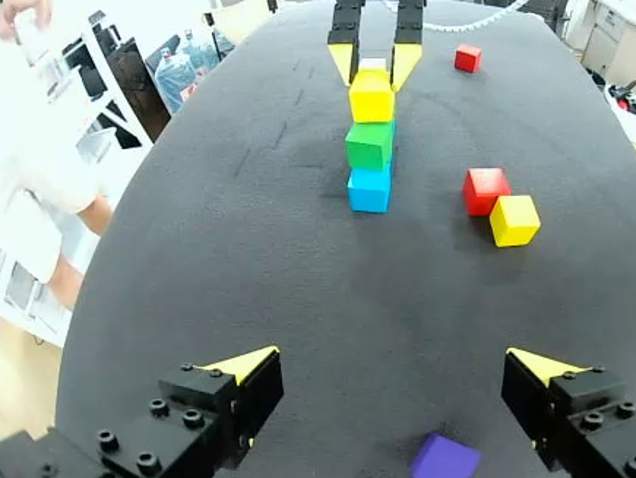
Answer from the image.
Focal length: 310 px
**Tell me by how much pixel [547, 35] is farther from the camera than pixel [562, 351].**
Around 0.254m deeper.

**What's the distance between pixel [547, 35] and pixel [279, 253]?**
Straight line: 0.694m.

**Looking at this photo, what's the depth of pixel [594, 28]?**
1.014m from the camera.

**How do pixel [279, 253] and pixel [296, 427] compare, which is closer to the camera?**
Pixel [296, 427].

